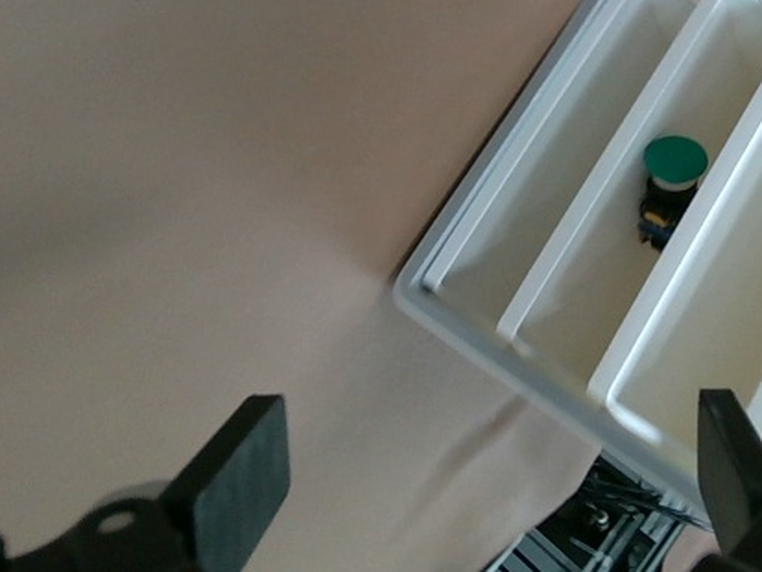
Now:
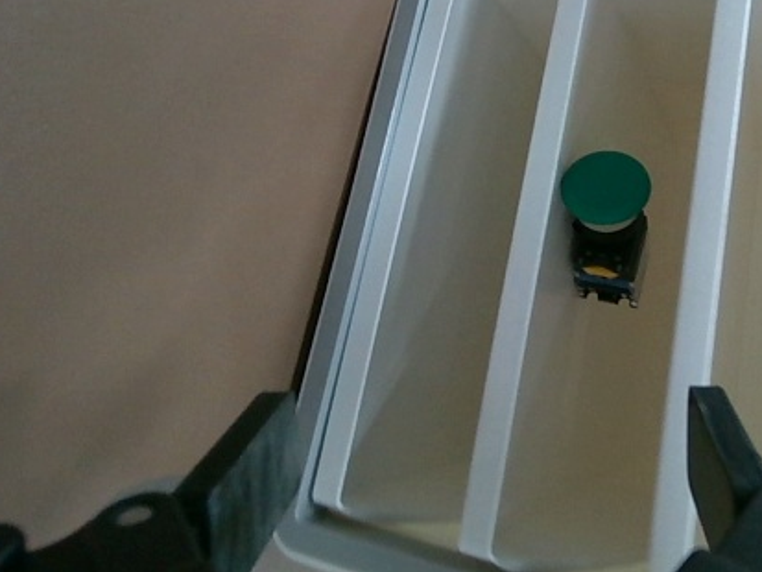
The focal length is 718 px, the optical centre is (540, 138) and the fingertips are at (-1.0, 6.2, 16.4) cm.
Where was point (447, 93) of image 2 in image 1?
[596, 66]
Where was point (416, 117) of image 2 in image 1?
[569, 73]
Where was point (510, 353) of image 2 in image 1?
[561, 240]
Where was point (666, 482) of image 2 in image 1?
[615, 346]
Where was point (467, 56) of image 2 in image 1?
[619, 48]
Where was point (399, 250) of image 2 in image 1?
[527, 155]
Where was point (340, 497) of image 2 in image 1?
[438, 285]
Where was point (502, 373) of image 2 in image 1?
[551, 251]
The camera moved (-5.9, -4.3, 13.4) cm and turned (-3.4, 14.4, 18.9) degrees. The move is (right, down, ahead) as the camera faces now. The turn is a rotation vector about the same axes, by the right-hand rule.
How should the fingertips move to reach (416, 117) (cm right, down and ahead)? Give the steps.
Same point in image 1: (569, 73)
Lens distortion: small
With the camera's turn undone = (569, 73) rotated by (3.4, -14.4, -18.9) degrees = (358, 52)
Disparity in y = 52 - 117 = -65 px
Pixels from centre = 52 - 138 = -86 px
Depth = (focal length * move down - pixels from centre * move ahead) / disparity = (718 * (-4.3) - (-86) * 13.4) / (-65) = (-3087.4 - (-1152.4)) / (-65) = -1935 / (-65) = 29.8 cm
Right of the camera = (x - centre x) * depth / focal length = (416 - 540) * 29.8 / 718 = -5.1 cm
Down from the camera = (y - centre y) * depth / focal length = (117 - 138) * 29.8 / 718 = -0.9 cm
Offset = (right, down, depth) - fingertips = (-5.1, -0.9, 29.8) - (-1.0, 6.2, 16.4) = (-4.1, -7.1, 13.4) cm
Between the fingers? no
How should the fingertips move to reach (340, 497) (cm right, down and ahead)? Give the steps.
Same point in image 1: (438, 285)
Lens distortion: small
With the camera's turn undone = (438, 285) rotated by (3.4, -14.4, -18.9) degrees = (299, 306)
Disparity in y = 306 - 497 = -191 px
Pixels from centre = 306 - 138 = 168 px
Depth = (focal length * move down - pixels from centre * move ahead) / disparity = (718 * (-4.3) - 168 * 13.4) / (-191) = (-3087.4 - 2251.2) / (-191) = -5338.6 / (-191) = 28.0 cm
Right of the camera = (x - centre x) * depth / focal length = (340 - 540) * 28.0 / 718 = -7.8 cm
Down from the camera = (y - centre y) * depth / focal length = (497 - 138) * 28.0 / 718 = 14.0 cm
Offset = (right, down, depth) - fingertips = (-7.8, 14.0, 28.0) - (-1.0, 6.2, 16.4) = (-6.8, 7.8, 11.6) cm
Between the fingers? no
